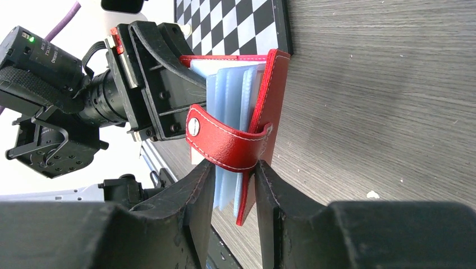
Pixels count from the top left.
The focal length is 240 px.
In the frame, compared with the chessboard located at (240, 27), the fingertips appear lower.
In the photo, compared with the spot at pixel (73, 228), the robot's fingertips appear higher.
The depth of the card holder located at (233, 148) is 4.6 inches.
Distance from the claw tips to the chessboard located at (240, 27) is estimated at 10.3 inches.
